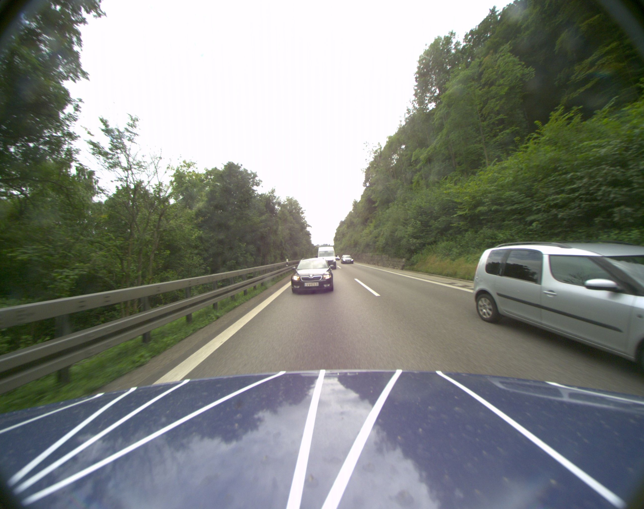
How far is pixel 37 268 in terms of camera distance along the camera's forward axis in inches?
332

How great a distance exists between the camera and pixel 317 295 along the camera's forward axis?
932 cm

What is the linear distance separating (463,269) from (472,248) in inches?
380

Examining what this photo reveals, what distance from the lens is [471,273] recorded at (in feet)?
17.2

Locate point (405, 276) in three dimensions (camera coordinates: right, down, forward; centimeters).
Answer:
(544, 131, 1505)

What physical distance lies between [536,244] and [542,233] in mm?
754

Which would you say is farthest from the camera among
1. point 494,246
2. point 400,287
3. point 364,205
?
point 364,205

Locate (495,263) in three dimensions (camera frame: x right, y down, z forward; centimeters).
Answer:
(360, 13, 473)

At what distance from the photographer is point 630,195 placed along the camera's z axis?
746 cm

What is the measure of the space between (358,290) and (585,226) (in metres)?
9.60

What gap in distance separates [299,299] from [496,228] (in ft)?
42.6

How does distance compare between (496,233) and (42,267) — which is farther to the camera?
(496,233)

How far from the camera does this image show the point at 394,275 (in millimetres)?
16180

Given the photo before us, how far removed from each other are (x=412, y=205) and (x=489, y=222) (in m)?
8.59

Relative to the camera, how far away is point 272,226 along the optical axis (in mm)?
29157

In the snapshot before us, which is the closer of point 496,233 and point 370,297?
point 370,297

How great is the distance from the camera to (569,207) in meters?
9.42

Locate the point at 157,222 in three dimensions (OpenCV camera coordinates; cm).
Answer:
(-915, -192, 1250)

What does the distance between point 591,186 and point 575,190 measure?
131 centimetres

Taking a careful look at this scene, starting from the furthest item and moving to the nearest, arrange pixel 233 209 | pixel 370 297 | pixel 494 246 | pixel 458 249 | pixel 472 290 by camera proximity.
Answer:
1. pixel 233 209
2. pixel 458 249
3. pixel 494 246
4. pixel 370 297
5. pixel 472 290

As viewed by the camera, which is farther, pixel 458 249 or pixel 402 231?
pixel 402 231

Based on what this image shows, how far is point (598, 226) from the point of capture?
8.54 m

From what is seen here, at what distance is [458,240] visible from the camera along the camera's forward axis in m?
15.6
